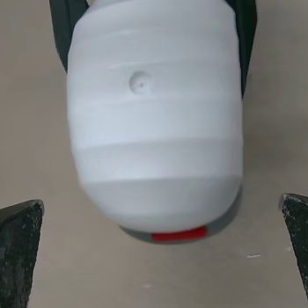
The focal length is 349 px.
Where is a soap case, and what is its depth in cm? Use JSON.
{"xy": [153, 113], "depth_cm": 10.2}
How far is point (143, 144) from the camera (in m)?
0.102
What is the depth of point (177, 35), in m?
0.104
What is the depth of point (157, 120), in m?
0.102
